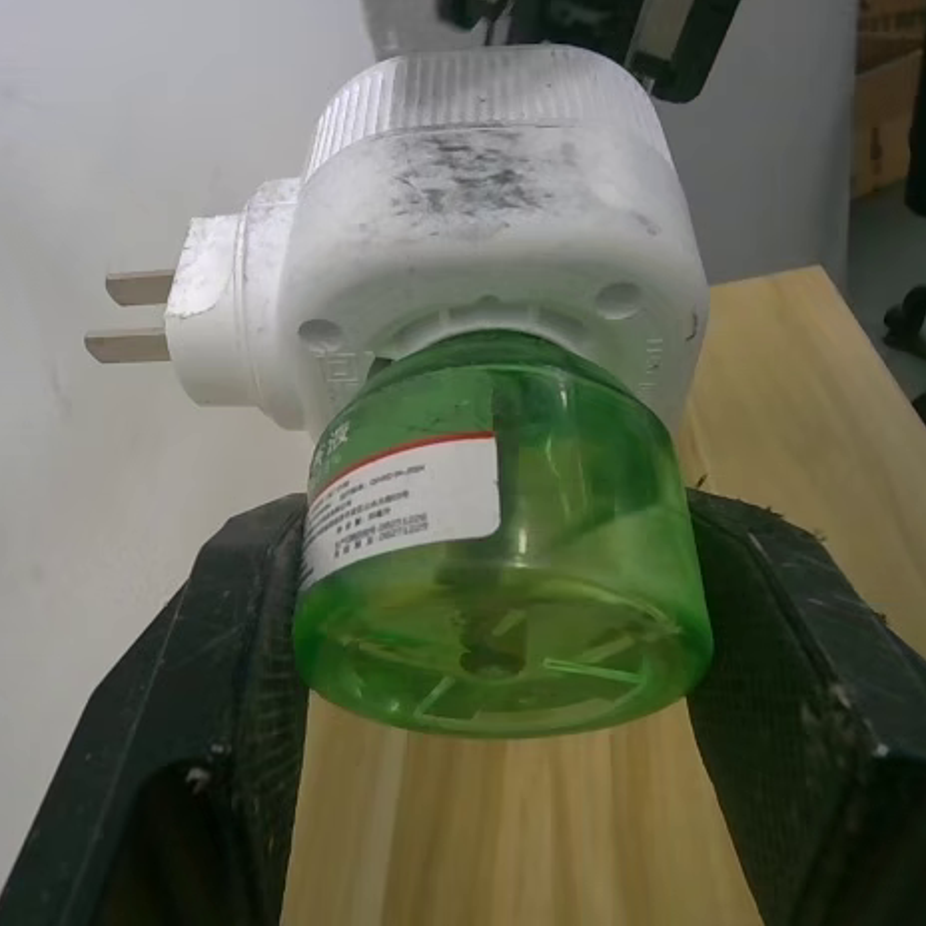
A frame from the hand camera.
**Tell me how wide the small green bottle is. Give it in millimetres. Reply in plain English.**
Close to 38 millimeters.

